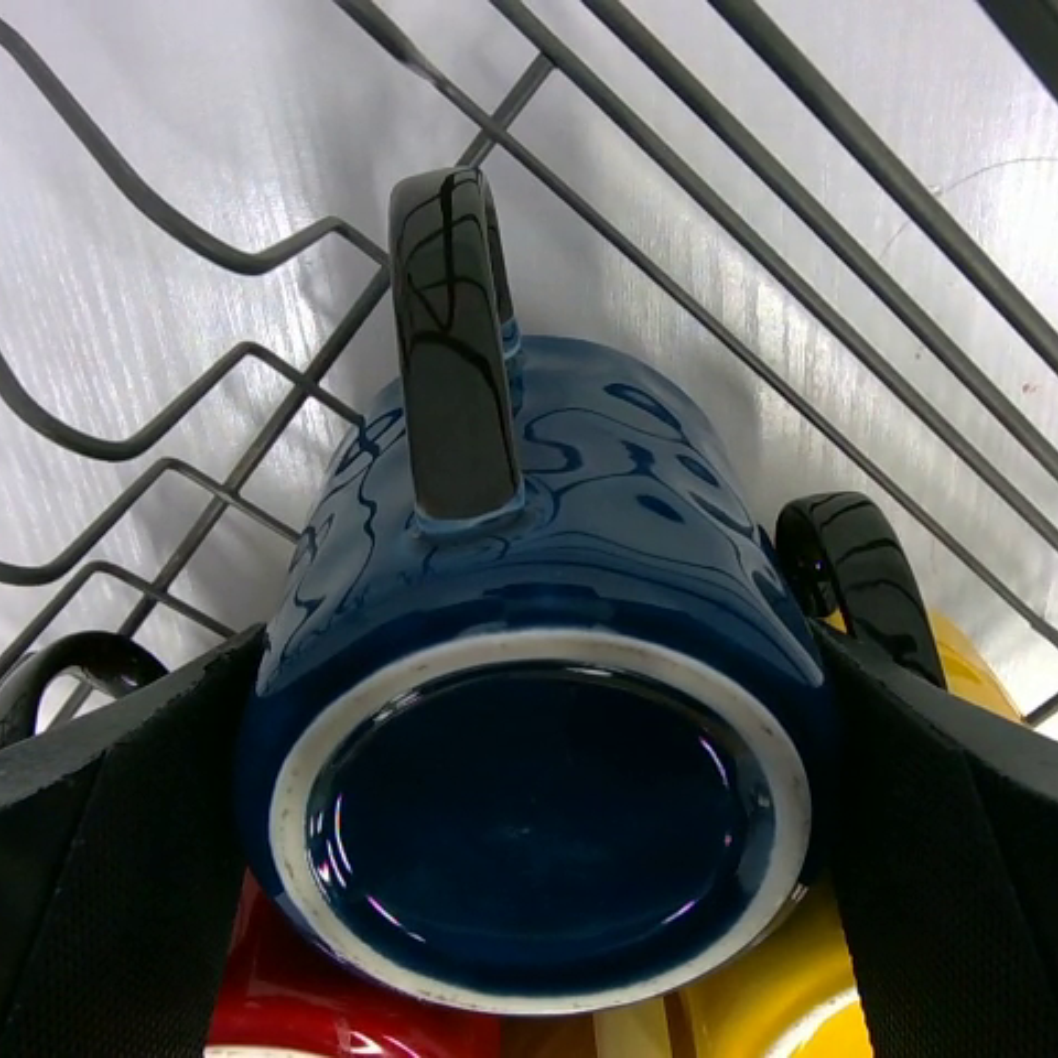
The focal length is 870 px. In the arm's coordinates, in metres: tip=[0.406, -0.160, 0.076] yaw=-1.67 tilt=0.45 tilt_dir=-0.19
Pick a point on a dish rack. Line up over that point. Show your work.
Dish rack: at (1056, 38)
Going straight down, the gripper lands at: (534, 640)
Offset right in the picture ≈ 0.042 m
Offset up in the picture ≈ 0.087 m
Picture right, in the arm's axes = (cos(yaw), sin(yaw)) = (cos(-1.67), sin(-1.67)) = (-0.099, -0.995)
Picture up, in the arm's axes = (-sin(yaw), cos(yaw)) = (0.995, -0.099)
Move = offset right · picture right + offset up · picture up = 0.042 · (-0.099, -0.995) + 0.087 · (0.995, -0.099) = (0.082, -0.050) m
New position = tip + move = (0.406, -0.160) + (0.082, -0.050) = (0.488, -0.210) m
Length of the move = √(0.082² + (-0.050)²) = 0.096 m
Lined up before moving (within 0.02 m)? 0.096 ≥ 0.02, so no
